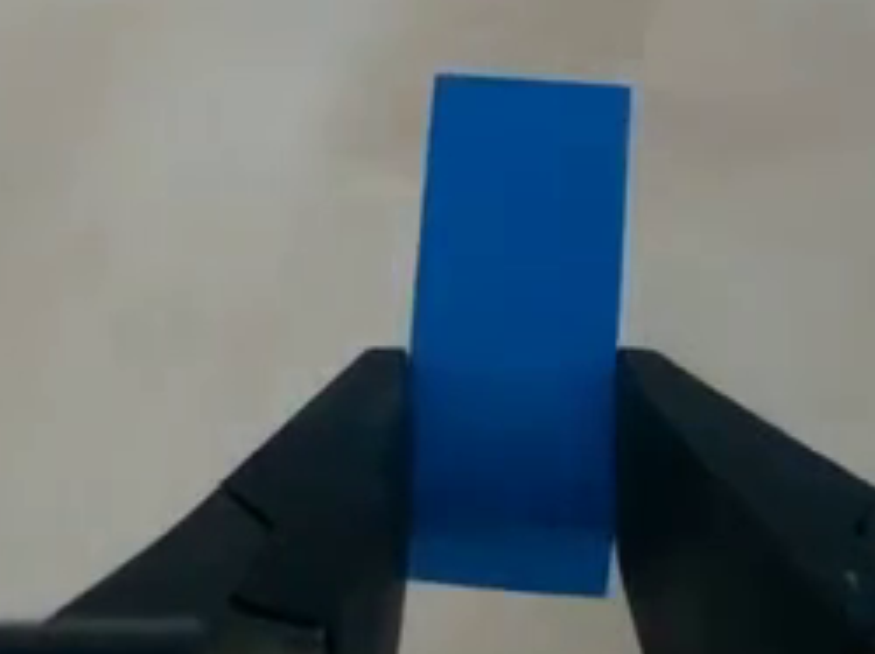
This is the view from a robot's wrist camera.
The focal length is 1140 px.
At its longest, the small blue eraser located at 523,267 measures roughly 4.9 cm.
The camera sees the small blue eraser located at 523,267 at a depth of 10.7 cm.
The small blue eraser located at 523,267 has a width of 1.9 cm.
